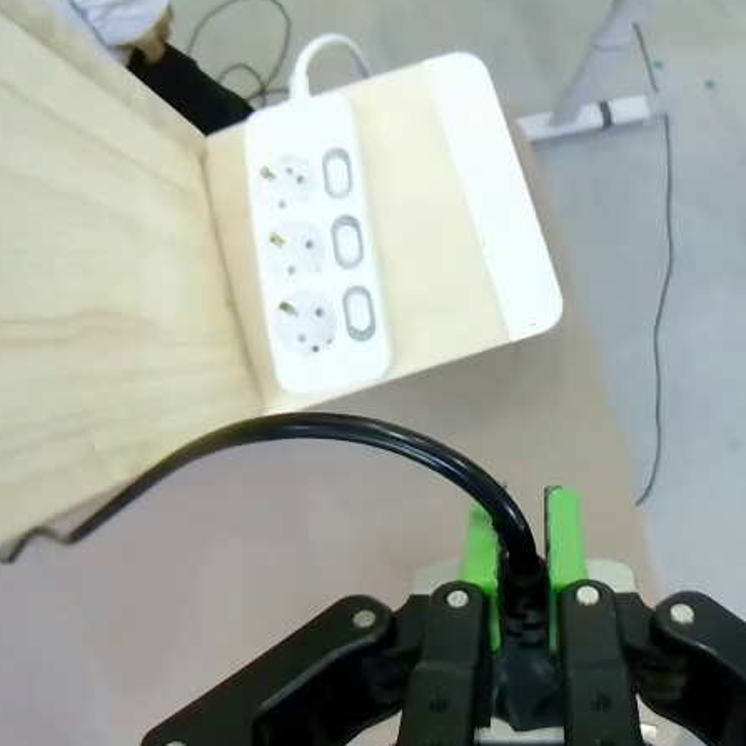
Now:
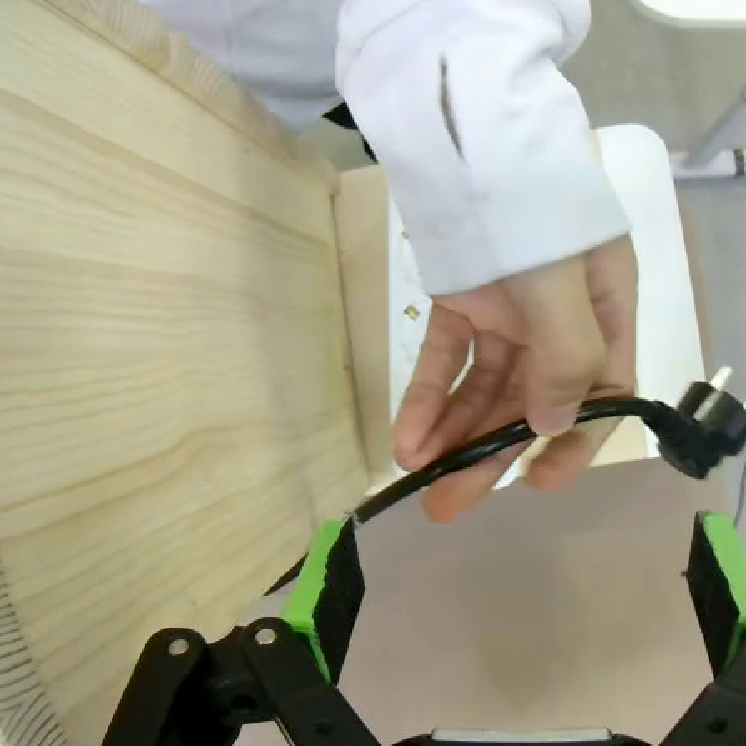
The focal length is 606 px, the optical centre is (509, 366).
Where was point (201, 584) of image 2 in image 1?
[96, 435]
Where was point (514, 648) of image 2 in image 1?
[431, 560]
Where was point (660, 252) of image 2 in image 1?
[492, 157]
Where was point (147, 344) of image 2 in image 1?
[45, 236]
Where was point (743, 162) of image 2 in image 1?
[609, 113]
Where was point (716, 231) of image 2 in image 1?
[593, 182]
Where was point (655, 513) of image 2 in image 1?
[537, 404]
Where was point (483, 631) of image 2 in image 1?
[398, 548]
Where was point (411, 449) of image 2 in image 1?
moved
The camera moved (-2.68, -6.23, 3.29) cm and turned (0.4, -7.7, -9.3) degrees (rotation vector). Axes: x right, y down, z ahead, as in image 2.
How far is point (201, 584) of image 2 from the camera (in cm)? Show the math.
In image 1: (96, 435)
Lens distortion: too large to triangulate
Depth ≈ 15.9 cm
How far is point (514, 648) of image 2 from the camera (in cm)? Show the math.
In image 1: (431, 560)
Lens distortion: too large to triangulate
Depth ≈ 40.9 cm
